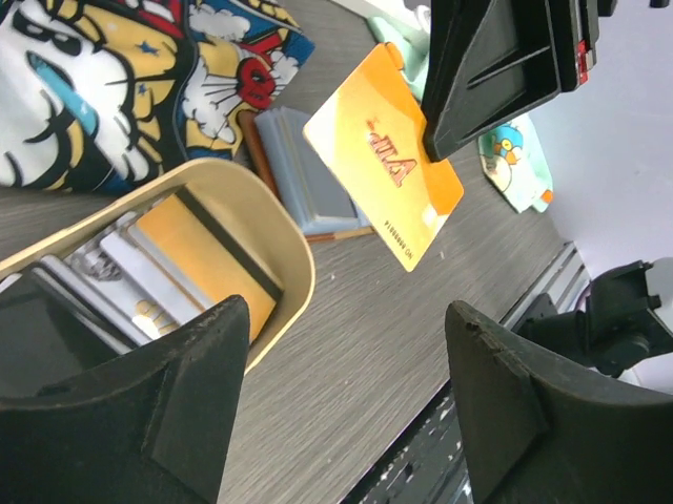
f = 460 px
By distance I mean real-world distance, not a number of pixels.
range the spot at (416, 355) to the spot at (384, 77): 25.8 cm
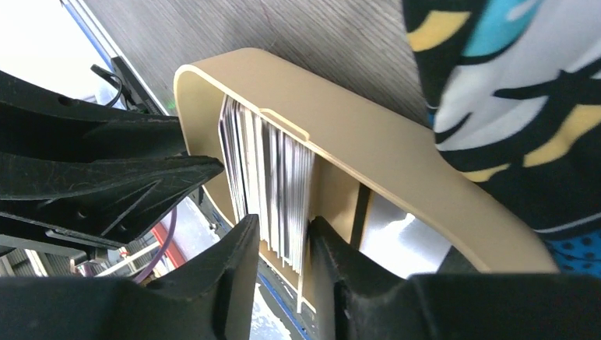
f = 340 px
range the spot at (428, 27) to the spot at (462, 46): 0.7 cm
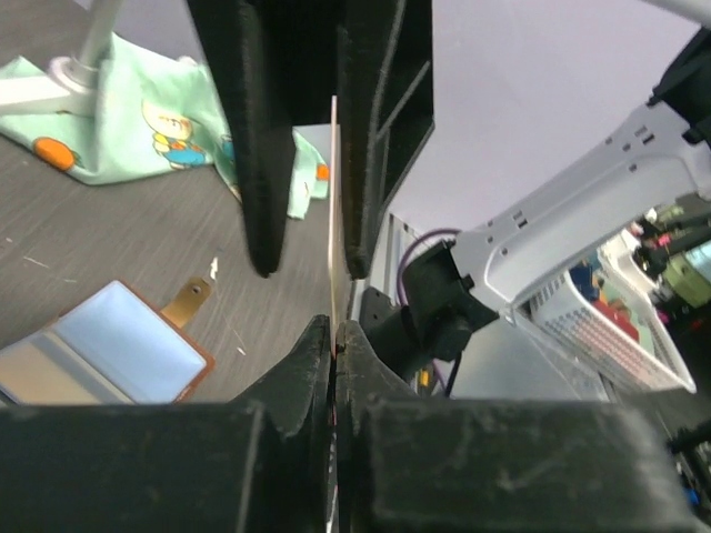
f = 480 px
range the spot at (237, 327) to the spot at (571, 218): 29.1 cm
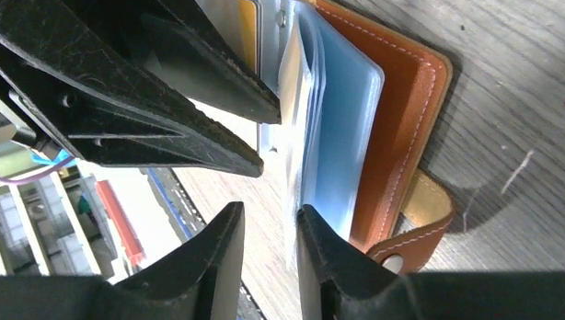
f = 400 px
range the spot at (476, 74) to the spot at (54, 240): 438.6 cm
